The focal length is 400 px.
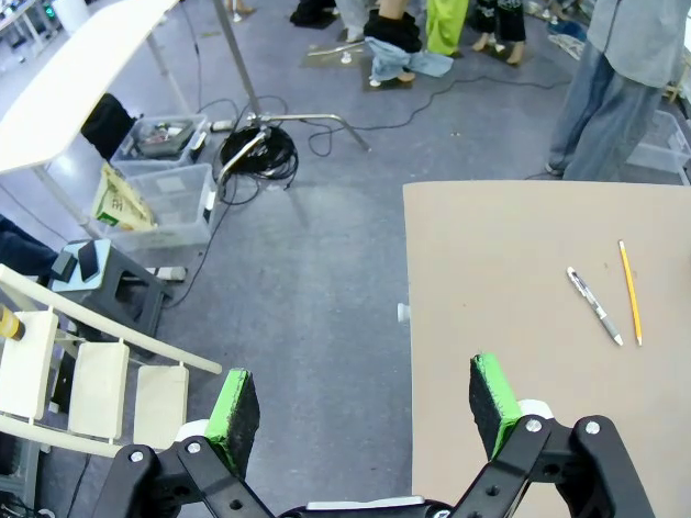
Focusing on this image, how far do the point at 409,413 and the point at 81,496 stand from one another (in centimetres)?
143.5

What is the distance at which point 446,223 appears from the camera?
598 millimetres

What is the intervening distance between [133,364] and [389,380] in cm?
107.5

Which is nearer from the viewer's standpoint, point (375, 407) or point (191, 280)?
point (375, 407)

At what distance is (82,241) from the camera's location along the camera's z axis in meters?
1.265

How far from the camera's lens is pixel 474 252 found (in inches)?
22.34

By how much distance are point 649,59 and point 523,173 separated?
0.915 meters

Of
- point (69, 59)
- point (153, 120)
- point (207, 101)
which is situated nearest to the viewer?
point (69, 59)

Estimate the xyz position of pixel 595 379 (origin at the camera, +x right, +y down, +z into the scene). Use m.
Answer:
(0.341, 0.163, 0.450)

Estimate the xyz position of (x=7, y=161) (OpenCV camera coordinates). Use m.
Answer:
(-1.106, -0.322, 0.931)

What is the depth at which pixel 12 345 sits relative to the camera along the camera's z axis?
0.817 metres

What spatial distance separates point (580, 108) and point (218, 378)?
5.802 feet

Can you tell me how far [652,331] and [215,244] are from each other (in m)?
1.653

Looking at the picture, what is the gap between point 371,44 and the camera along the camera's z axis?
1855 mm

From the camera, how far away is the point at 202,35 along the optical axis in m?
2.806

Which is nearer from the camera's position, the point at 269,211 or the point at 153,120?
the point at 269,211

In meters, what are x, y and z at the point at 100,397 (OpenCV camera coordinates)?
(-0.737, 0.416, 0.988)

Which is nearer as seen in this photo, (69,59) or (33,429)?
(33,429)

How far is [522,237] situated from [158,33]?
3.796 metres

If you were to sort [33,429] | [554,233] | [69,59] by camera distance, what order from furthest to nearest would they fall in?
[69,59] > [33,429] > [554,233]

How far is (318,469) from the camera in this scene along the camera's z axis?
4.015ft

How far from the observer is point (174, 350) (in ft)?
4.152

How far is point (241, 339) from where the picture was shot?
1.497m
